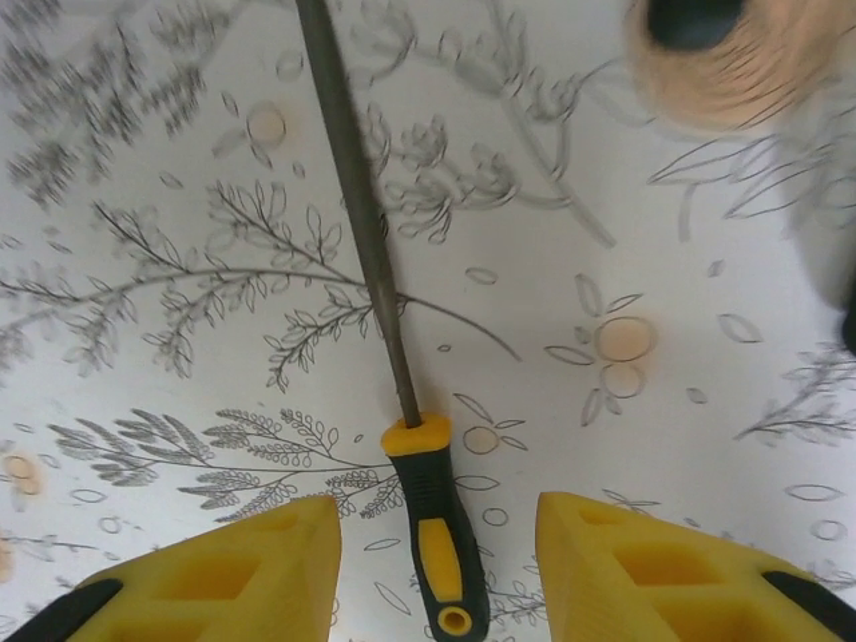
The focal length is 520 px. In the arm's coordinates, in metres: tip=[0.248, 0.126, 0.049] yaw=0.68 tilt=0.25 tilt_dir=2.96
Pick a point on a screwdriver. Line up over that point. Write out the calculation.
Screwdriver: at (444, 547)
Where the gripper would land: (457, 439)
Offset right in the image ≈ -0.004 m
Offset up in the image ≈ -0.027 m
Image right, in the arm's axes = (cos(yaw), sin(yaw)) = (cos(0.68), sin(0.68)) = (0.778, 0.629)
Image up, in the arm's axes = (-sin(yaw), cos(yaw)) = (-0.629, 0.778)
Move = offset right · image right + offset up · image up = -0.004 · (0.778, 0.629) + (-0.027) · (-0.629, 0.778) = (0.014, -0.024) m
Target = tip + move = (0.248, 0.126) + (0.014, -0.024) = (0.262, 0.102) m
Length of the move = √(0.014² + (-0.024)²) = 0.028 m
Lined up to begin with (within 0.02 m)? 0.028 ≥ 0.02, so no
